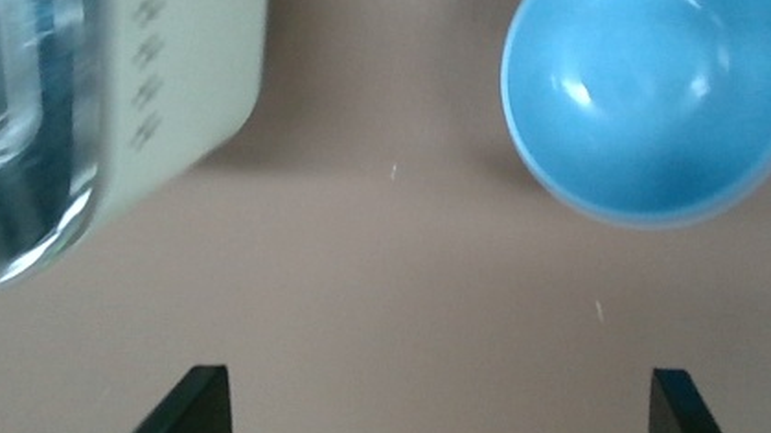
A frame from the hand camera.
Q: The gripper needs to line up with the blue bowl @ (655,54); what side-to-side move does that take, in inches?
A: From here, 3.7 inches to the right.
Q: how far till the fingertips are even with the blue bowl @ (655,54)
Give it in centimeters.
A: Roughly 19.3 centimeters.
